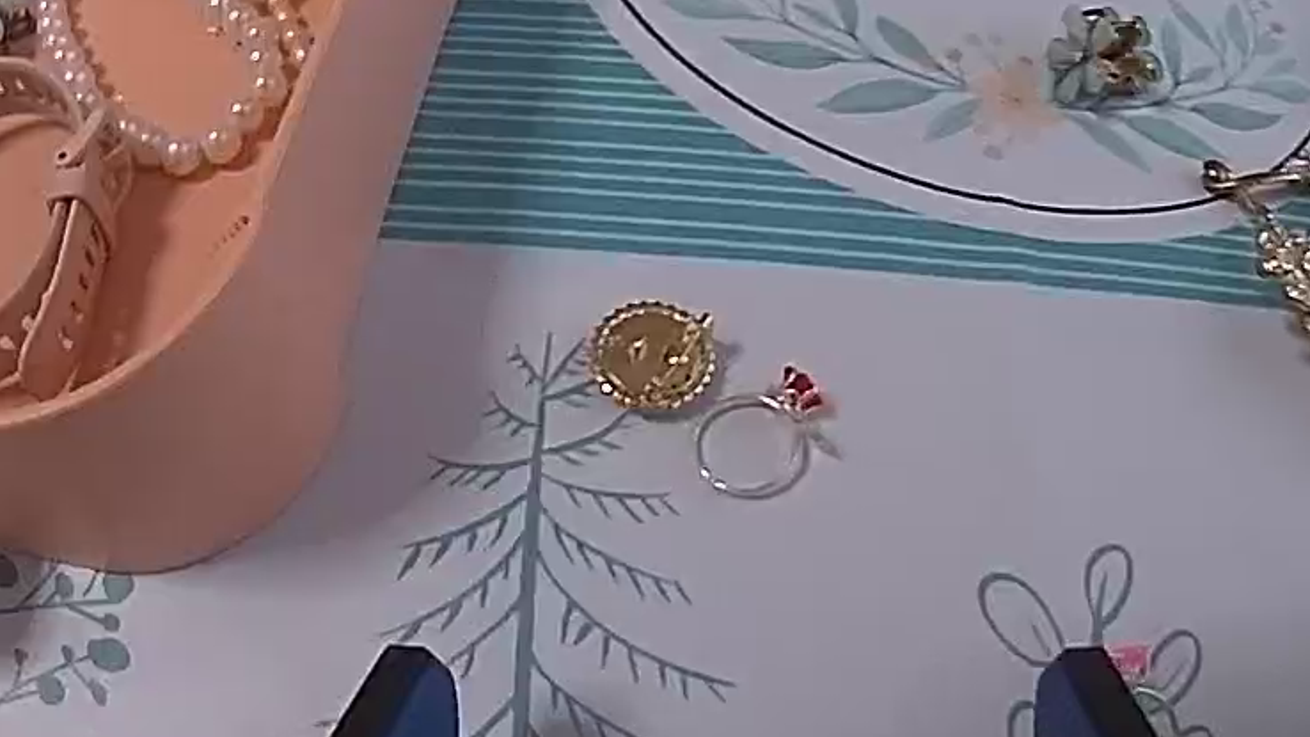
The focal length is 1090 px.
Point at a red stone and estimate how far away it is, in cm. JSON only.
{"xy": [762, 437], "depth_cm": 17.2}
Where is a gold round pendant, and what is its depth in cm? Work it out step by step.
Location: (659, 357)
Endpoints: (586, 359), (719, 359)
Size in pixels = 719 - 586 = 133 px
Physical size ≈ 2.1 cm
Distance = focal length × physical size / size in pixels = 1090 × 2.1 / 133 = 17.2 cm
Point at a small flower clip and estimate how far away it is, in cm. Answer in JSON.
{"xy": [1108, 55], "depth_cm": 21.5}
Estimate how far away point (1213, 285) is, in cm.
20.0
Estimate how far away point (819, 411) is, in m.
0.18
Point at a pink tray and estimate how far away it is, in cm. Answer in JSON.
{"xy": [318, 242], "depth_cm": 15.1}
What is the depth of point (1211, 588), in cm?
16.7
